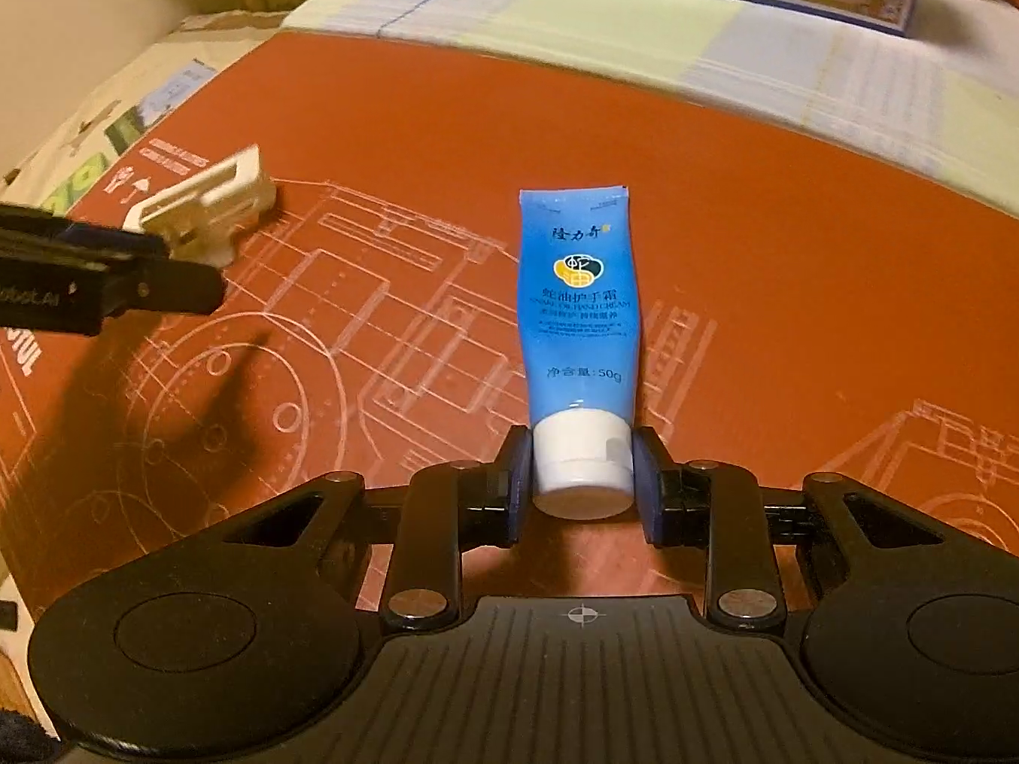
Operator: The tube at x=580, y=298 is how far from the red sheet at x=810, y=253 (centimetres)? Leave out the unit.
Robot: 10.4
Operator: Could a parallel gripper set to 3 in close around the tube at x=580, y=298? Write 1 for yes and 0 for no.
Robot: 1
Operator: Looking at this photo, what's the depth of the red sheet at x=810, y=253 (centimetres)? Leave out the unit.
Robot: 21.3
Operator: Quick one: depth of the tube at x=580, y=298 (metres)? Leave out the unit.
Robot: 0.167
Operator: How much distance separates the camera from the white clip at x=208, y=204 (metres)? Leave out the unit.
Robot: 0.214
